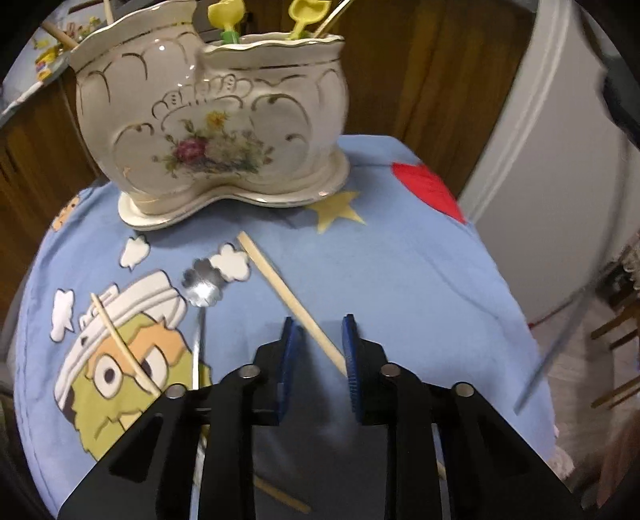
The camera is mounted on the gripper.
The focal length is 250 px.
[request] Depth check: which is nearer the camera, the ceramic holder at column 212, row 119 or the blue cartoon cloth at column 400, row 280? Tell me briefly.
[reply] Looks like the ceramic holder.
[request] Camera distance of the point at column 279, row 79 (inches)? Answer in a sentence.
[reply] The camera is 3.5 inches from the point at column 279, row 79.
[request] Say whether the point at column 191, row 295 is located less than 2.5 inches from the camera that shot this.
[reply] no
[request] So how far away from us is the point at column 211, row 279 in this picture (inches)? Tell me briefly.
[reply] Around 5.6 inches.
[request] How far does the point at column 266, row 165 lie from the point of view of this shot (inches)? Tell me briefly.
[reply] The depth is 5.0 inches.
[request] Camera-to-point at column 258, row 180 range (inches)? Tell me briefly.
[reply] Depth: 5.6 inches.
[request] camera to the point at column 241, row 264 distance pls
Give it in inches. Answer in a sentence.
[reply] The camera is 5.8 inches from the point at column 241, row 264.
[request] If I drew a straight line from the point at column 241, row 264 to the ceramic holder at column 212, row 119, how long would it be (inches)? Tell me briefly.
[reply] approx 3.5 inches
